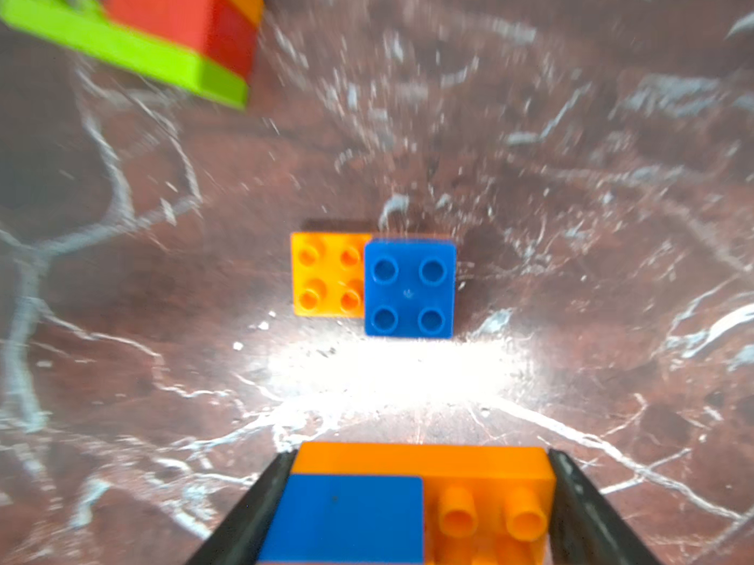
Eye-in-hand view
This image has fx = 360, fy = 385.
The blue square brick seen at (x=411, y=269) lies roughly six centimetres from the fingertips.
